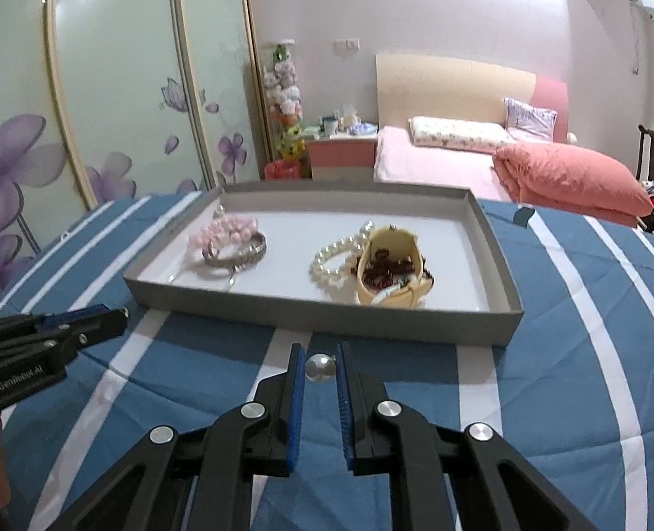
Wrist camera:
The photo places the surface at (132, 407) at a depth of 16.3 cm.
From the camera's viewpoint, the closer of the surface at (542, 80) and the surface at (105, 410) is the surface at (105, 410).
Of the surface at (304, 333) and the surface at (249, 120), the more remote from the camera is the surface at (249, 120).
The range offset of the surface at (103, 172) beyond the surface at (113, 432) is 72.1 cm.
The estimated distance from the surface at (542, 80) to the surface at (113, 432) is 259.9 cm.
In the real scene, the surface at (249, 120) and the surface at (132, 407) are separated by 216.9 cm, point to point.
